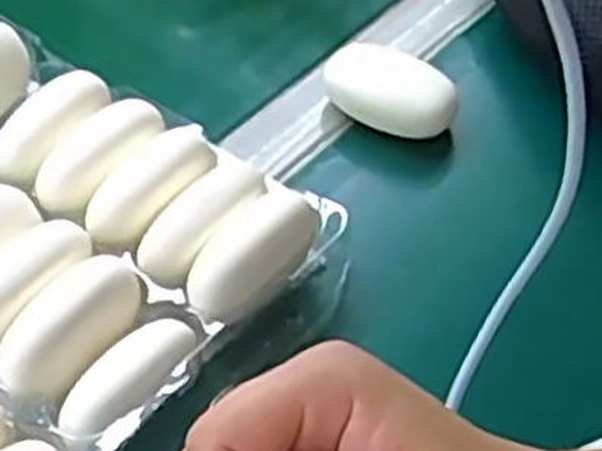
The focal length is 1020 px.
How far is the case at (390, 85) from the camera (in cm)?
52.1
